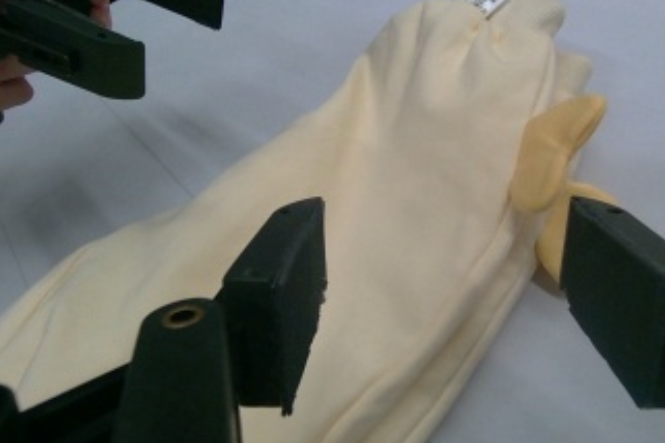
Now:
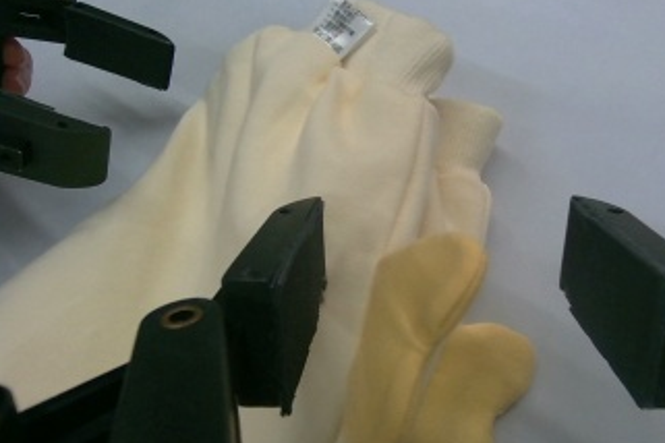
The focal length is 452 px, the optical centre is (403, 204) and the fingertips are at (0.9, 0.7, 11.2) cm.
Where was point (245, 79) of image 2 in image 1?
[412, 34]
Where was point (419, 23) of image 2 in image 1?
out of view
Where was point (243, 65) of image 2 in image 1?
[410, 24]
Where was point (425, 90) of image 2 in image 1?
[549, 33]
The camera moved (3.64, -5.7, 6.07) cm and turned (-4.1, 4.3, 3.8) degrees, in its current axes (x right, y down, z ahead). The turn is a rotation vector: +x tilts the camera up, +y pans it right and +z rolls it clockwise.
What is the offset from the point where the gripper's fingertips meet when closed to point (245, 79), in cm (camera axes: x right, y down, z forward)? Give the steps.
Same point in image 1: (412, 34)
Lens distortion: small
Without the rotation = (412, 34) rotated by (4.1, -4.3, -3.8) degrees = (365, -4)
Disparity in x = 365 - 245 = 120 px
Pixels from centre = 365 - 403 = -38 px
Depth = (focal length × move right - pixels from centre × move ahead) / disparity = (452 × 3.64 - (-38) × 6.07) / 120 = (1645.28 - (-230.66)) / 120 = 1875.94 / 120 = 15.6 cm
Right of the camera = (x - centre x) × depth / focal length = (245 - 403) × 15.6 / 452 = -5.5 cm
Down from the camera = (y - centre y) × depth / focal length = (79 - 204) × 15.6 / 452 = -4.3 cm
From the fingertips = (right, down, depth) - fingertips = (-5.5, -4.3, 15.6) - (0.9, 0.7, 11.2) = (-6.4, -5.0, 4.4) cm
Between the fingers? no
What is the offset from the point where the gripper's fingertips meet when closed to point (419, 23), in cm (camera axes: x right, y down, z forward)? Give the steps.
Same point in image 1: out of view, so can't triangulate
Depth ≈ 14.4 cm
Right of the camera = (x - centre x) × depth / focal length = (419 - 403) × 14.4 / 452 = 0.5 cm
Down from the camera = (y - centre y) × depth / focal length = (23 - 204) × 14.4 / 452 = -5.8 cm
From the fingertips = (right, down, depth) - fingertips = (0.5, -5.8, 14.4) - (0.9, 0.7, 11.2) = (-0.4, -6.5, 3.2) cm
Between the fingers? no
